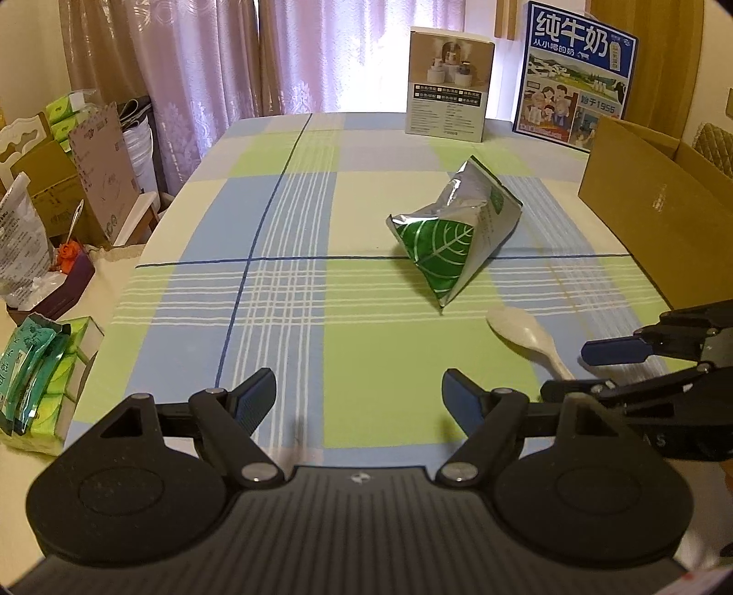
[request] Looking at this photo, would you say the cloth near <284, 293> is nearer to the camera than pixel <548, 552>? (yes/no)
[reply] no
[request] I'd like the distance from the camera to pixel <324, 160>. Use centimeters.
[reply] 44.8 centimeters
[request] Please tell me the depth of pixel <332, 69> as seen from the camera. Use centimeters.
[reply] 120.7 centimeters
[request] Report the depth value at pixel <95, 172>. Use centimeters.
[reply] 76.3 centimeters
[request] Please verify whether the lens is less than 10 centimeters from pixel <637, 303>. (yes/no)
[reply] no
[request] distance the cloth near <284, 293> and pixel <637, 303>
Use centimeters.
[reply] 34.1 centimeters
